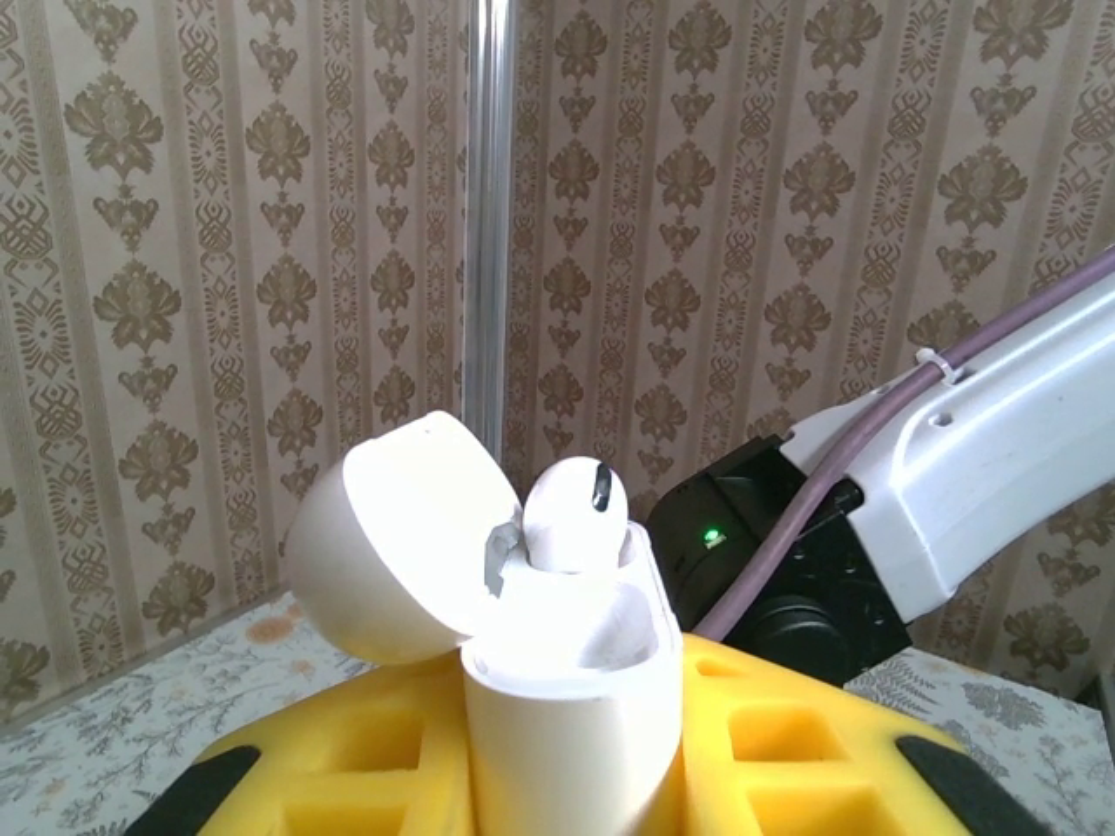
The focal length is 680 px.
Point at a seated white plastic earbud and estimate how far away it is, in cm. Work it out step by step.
Location: (572, 509)
Opposite edges: (523, 515), (628, 515)
Span in the image = 628 - 523 = 105 px
Actual span ≈ 1.3 cm
Depth = focal length * actual span / span in the image = 680 * 1.3 / 105 = 8.4 cm
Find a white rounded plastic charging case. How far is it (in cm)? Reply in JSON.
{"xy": [567, 706], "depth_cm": 5.5}
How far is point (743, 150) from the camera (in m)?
0.699
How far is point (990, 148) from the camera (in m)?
0.590
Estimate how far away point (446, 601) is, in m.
0.061
